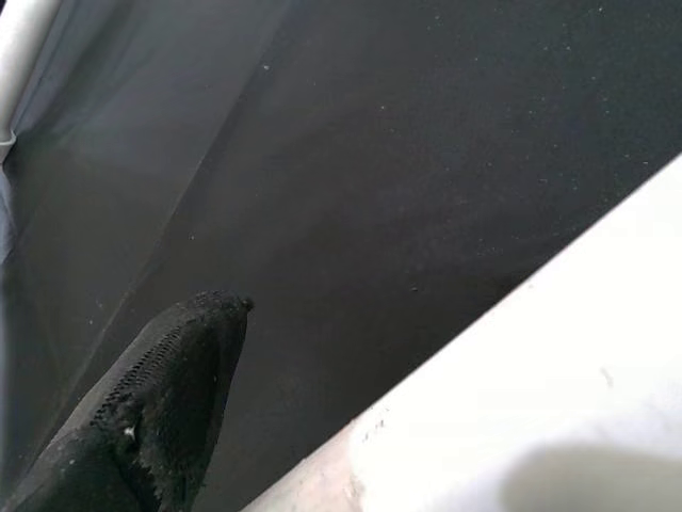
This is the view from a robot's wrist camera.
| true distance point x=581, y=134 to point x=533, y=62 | 0.03 m. |
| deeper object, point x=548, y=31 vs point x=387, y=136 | Point x=387, y=136. |
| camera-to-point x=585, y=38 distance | 0.15 m. |
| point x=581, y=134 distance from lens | 0.14 m. |
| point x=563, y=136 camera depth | 0.15 m. |
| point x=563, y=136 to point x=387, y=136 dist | 0.07 m. |
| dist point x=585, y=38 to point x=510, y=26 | 0.03 m. |
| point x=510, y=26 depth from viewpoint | 0.16 m. |
